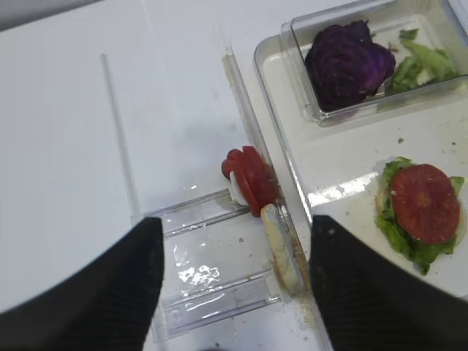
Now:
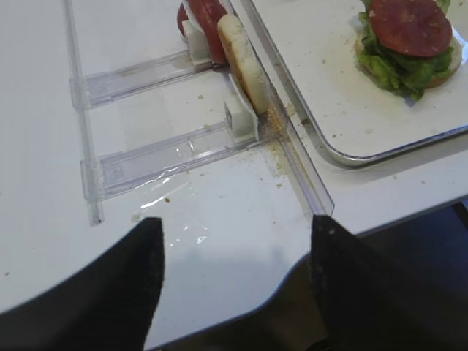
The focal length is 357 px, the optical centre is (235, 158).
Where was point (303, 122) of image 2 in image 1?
hidden
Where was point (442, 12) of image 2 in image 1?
[454, 193]
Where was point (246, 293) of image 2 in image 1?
out of view
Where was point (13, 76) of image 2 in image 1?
[80, 204]
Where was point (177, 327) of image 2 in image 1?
out of view
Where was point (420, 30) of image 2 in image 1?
[432, 216]
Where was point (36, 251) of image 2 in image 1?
out of view
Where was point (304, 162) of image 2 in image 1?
hidden
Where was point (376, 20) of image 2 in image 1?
[396, 200]
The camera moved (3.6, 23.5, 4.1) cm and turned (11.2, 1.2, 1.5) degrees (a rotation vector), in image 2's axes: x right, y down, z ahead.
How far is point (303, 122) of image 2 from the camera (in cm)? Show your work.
Same point in image 1: hidden, so can't triangulate
Estimated depth ≈ 32.4 cm
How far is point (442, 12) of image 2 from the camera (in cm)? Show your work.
Same point in image 1: (454, 193)
Lens distortion: small
Corrected for the turn = (454, 193) rotated by (-11.2, -1.2, -1.5) degrees = (454, 259)
Shift in y = 259 − 12 = 247 px
Pixels from centre = 259 − 158 = 101 px
Depth = (focal length × move down − pixels from centre × move ahead) / shift = (357 × 23.5 − 101 × 4.1) / 247 = (8389.5 − 414.1) / 247 = 7975.4 / 247 = 32.3 cm
